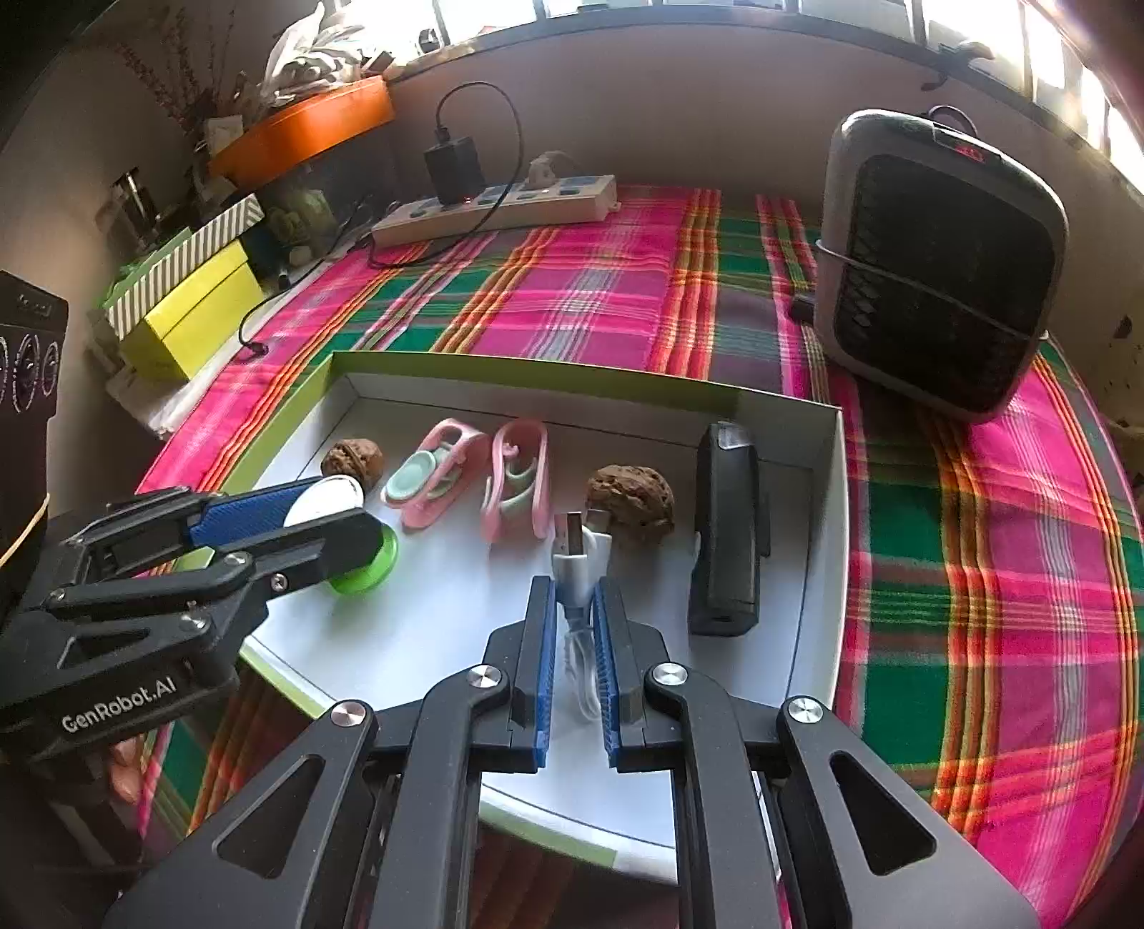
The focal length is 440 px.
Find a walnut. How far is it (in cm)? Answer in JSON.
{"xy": [637, 498], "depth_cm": 14.2}
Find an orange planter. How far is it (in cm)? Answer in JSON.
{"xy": [256, 169], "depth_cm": 33.5}
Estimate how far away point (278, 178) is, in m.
0.359
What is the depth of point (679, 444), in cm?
17.1
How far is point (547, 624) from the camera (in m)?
0.099
